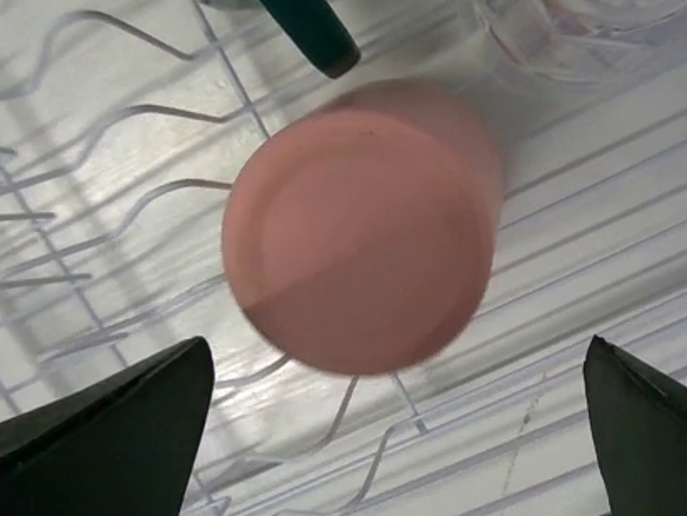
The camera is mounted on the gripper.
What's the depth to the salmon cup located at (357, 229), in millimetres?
142
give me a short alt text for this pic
a robot gripper's view looking down at a pink cup on a white wire dish rack.
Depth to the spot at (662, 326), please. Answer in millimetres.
292
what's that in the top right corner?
it's a clear, see-through item that looks like a glass or plastic cup, partly cut off by the edge.
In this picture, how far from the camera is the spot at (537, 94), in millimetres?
275
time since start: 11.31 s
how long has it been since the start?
it's been 11.31 s since the start.
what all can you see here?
there's an upside-down pink cup, a white wire rack, a clear plastic or glass item, something dark green, and two dark gripper fingers.
